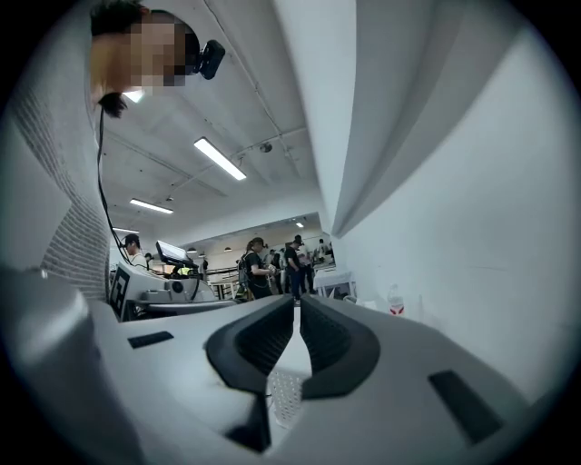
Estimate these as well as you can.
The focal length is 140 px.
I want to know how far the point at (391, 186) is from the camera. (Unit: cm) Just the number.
45.7
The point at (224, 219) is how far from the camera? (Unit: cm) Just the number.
353.1
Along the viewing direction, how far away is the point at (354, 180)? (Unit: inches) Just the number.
25.3
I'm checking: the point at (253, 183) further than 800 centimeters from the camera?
No
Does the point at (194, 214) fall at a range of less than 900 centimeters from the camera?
Yes
